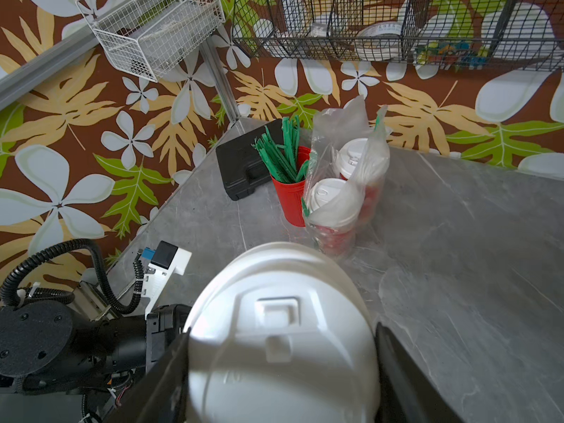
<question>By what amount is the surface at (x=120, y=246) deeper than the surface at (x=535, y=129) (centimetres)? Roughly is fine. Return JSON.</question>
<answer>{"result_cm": 22}</answer>
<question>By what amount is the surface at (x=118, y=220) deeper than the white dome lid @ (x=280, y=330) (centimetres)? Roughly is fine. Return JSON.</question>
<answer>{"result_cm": 60}</answer>
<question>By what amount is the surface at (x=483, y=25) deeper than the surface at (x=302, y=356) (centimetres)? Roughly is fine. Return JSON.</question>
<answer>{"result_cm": 34}</answer>
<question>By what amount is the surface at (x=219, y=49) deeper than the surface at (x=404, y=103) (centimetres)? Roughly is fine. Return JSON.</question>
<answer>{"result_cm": 16}</answer>
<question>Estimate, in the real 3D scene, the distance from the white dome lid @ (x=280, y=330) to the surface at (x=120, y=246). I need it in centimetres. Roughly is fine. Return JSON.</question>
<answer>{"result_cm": 82}</answer>
